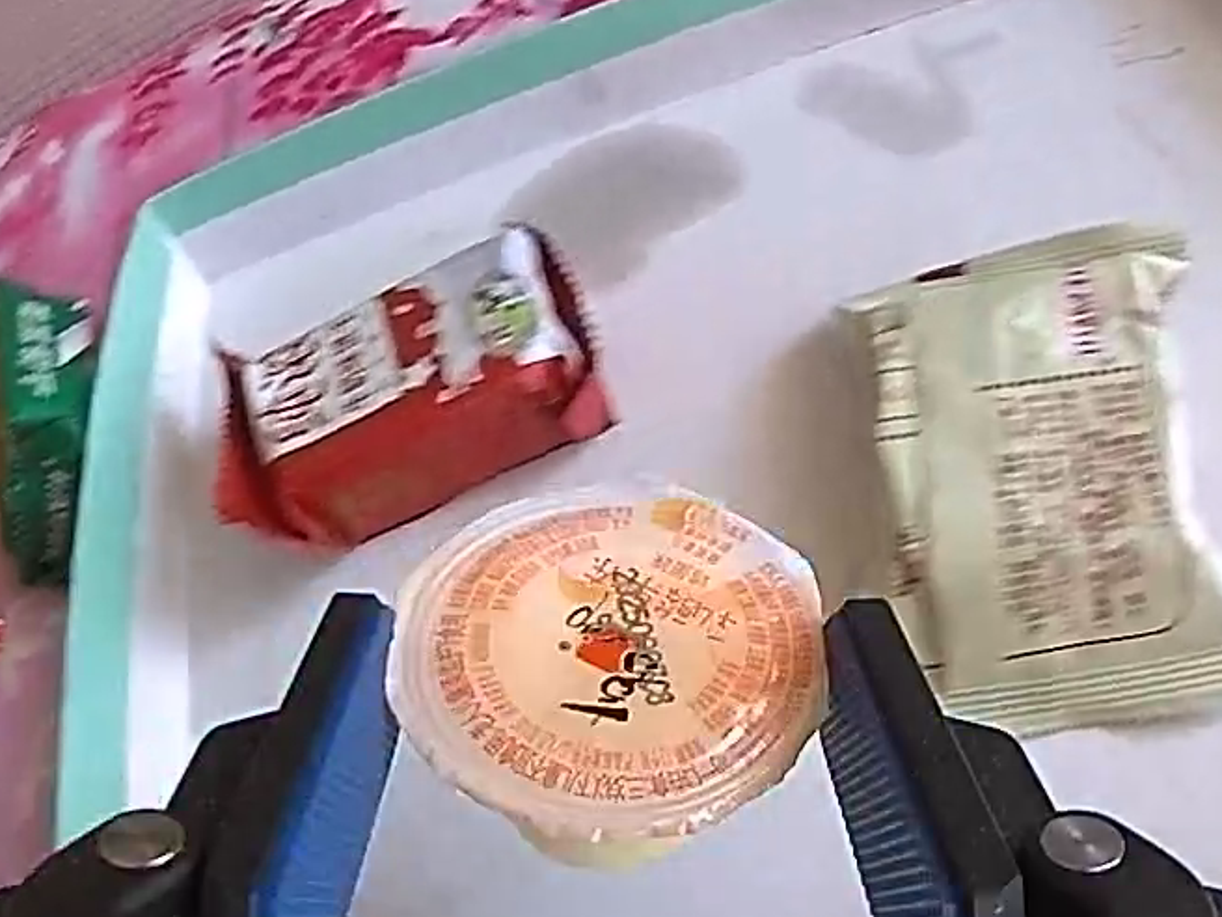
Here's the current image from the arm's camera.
1. With image rows numbered from the top starting at zero, is the row number of the round orange-lidded jelly cup smaller than that of the dark red wrapped bar?
no
2. The dark red wrapped bar lands on which side, left or right, if the image is flipped side-to-side?
right
3. To push the round orange-lidded jelly cup toward the dark red wrapped bar, should I put my hand on the left or right side of the round orange-lidded jelly cup, as seen from the camera?
right
4. If the arm picks up objects in order from the left of the image to the right, which does it grab first, the round orange-lidded jelly cup or the pale green sachet at (1062, 481)?
the round orange-lidded jelly cup
5. Going by the picture, should the pale green sachet at (1062, 481) be shifted left or right to make it less off-centre?
left
